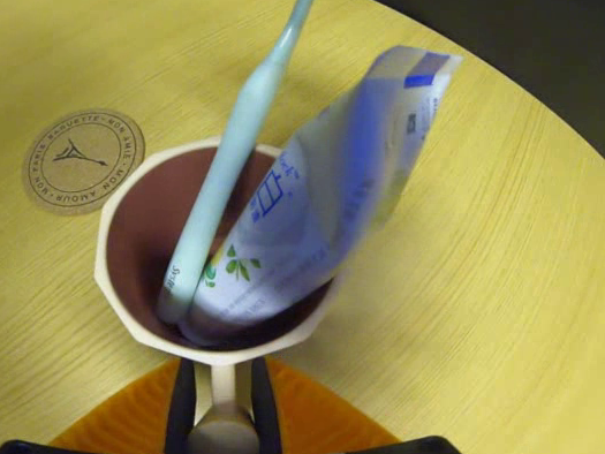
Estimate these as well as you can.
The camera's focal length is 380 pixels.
When the point at [13, 367] and the point at [65, 161] are compared by distance to the camera, the closer is the point at [13, 367].
For the point at [193, 97] versus the point at [464, 316], closer to the camera is the point at [464, 316].
Depth-wise, of the point at [385, 32] and the point at [9, 420], the nearer is the point at [9, 420].
